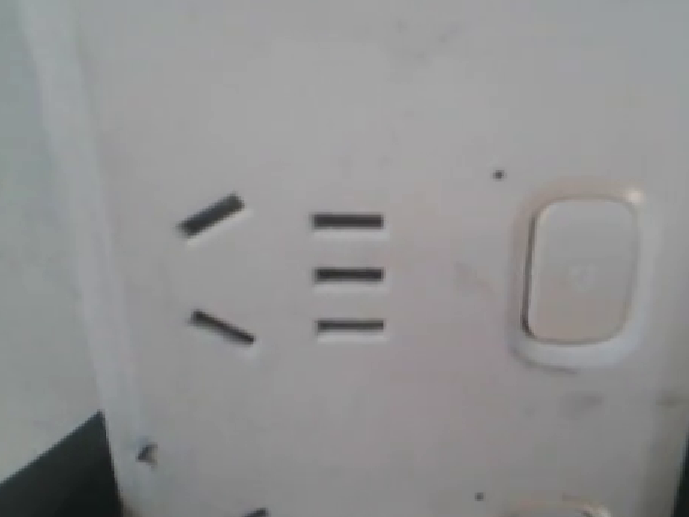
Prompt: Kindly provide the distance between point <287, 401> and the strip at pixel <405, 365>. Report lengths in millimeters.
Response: 13

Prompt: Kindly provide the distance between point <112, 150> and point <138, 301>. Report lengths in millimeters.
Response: 15

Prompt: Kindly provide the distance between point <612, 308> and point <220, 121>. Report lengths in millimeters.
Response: 41

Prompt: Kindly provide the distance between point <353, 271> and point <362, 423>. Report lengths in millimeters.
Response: 17

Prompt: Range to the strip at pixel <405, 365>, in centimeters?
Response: 7.4

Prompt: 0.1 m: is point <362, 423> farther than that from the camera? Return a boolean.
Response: false

